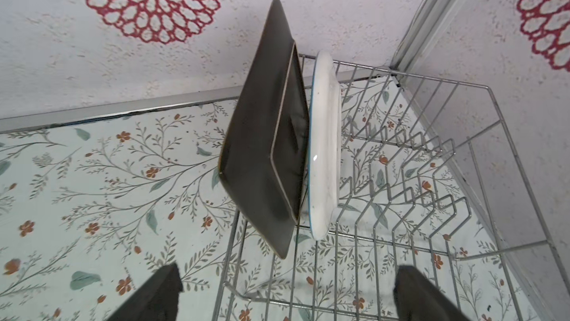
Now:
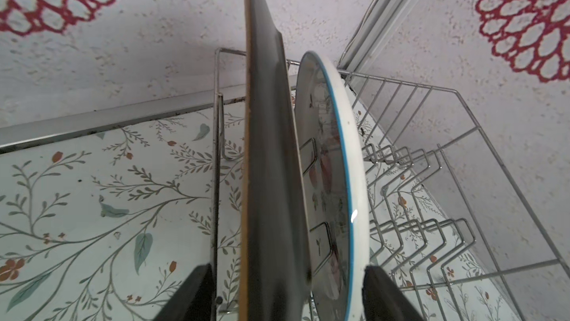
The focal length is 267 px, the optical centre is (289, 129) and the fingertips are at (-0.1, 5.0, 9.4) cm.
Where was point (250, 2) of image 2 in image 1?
[265, 28]
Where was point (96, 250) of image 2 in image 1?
[192, 172]
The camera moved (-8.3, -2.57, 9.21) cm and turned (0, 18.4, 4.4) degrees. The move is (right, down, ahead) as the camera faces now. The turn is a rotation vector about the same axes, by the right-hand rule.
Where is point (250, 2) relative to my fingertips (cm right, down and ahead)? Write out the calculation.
Match in image 1: (265, 28)
Lens distortion: small
Without the rotation = (265, 28) rotated by (0, -18.4, -4.4) degrees = (164, 25)
Disparity in x = 164 - 250 = -86 px
Pixels from centre = 164 - 289 = -125 px
Depth = (focal length * move right - pixels from centre * move ahead) / disparity = (267 * (-8.3) - (-125) * 9.21) / (-86) = (-2216.1 - (-1151.25)) / (-86) = -1064.85 / (-86) = 12.4 cm
Right of the camera: about -1.8 cm
Down from the camera: about -5.5 cm
From the fingertips = (right, down, depth) - fingertips = (-1.8, -5.5, 12.4) - (-0.1, 5.0, 9.4) = (-1.7, -10.5, 3.0) cm
Between the fingers? no
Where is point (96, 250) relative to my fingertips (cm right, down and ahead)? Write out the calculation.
Match in image 1: (192, 172)
Lens distortion: small
Without the rotation = (192, 172) rotated by (0, -18.4, -4.4) degrees = (82, 193)
Disparity in y = 193 - 250 = -57 px
Pixels from centre = 193 - 129 = 64 px
Depth = (focal length * move down - pixels from centre * move ahead) / disparity = (267 * (-2.57) - 64 * 9.21) / (-57) = (-686.19 - 589.44) / (-57) = -1275.63 / (-57) = 22.4 cm
Right of the camera: about -16.2 cm
Down from the camera: about 9.6 cm
From the fingertips = (right, down, depth) - fingertips = (-16.2, 9.6, 22.4) - (-0.1, 5.0, 9.4) = (-16.1, 4.6, 13.0) cm
Between the fingers? no
